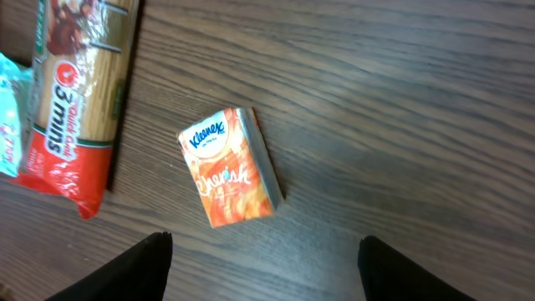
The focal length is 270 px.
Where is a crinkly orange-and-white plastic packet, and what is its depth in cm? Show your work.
Position in the image: (221, 142)
Edges: (212, 116), (248, 218)
Size in the image = √((248 - 212)² + (218 - 116)²) = 108 px
True size ≈ 7.1 cm
Distance from the camera = focal length × true size / size in the image = 270 × 7.1 / 108 = 17.8 cm
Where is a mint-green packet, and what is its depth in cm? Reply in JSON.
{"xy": [15, 78], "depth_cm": 23.0}
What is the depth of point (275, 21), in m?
0.18
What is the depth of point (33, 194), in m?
0.28
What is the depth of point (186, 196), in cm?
22.5
